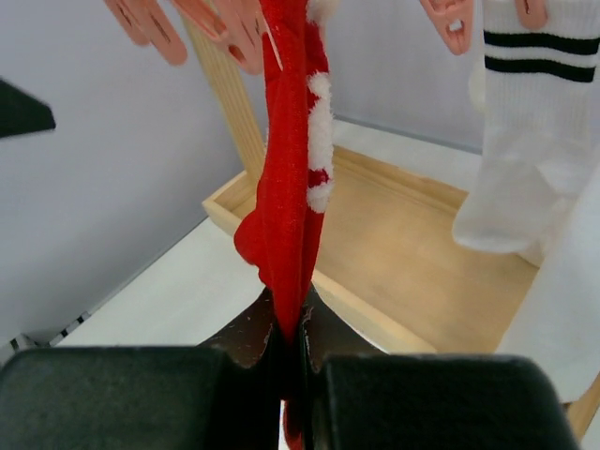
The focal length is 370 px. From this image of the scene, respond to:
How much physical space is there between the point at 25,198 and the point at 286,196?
0.593m

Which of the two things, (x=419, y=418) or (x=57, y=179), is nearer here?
(x=419, y=418)

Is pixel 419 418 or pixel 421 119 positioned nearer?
pixel 419 418

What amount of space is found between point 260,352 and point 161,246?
2.311 ft

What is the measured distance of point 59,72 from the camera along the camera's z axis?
507 mm

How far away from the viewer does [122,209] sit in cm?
64.3

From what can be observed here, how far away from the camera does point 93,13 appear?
20.03 inches

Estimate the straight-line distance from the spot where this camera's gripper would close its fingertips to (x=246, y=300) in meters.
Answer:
0.400

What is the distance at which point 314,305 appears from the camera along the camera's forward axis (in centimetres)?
10.8

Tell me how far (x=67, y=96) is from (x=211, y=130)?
249 millimetres

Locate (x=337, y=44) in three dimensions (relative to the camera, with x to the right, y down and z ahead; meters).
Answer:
(0.075, -0.361, 0.717)

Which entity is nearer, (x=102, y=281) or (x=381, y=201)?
(x=381, y=201)

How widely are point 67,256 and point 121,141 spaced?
8.32 inches

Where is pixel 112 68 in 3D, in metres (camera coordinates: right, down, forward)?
(-0.284, -0.242, 0.552)

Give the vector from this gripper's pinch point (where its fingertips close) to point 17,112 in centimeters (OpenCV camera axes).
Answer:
(-13.3, -7.6, 2.6)

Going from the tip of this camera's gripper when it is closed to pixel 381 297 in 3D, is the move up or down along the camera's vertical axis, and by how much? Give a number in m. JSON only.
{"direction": "down", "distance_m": 0.070}

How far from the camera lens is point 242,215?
25.88 inches

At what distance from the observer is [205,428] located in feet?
0.106

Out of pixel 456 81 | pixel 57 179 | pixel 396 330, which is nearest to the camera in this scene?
pixel 396 330

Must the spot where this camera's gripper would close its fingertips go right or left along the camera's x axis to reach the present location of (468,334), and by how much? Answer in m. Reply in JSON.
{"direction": "right", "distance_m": 0.196}

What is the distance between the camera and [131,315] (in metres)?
0.565

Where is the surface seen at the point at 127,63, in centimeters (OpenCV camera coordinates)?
(-26.7, -25.6, 56.4)

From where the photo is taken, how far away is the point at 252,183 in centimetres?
66.7

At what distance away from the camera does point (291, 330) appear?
0.099 meters

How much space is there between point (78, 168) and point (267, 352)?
24.03 inches

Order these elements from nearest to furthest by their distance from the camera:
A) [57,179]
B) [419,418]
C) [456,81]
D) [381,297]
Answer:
1. [419,418]
2. [381,297]
3. [57,179]
4. [456,81]

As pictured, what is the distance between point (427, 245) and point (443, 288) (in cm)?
7.4
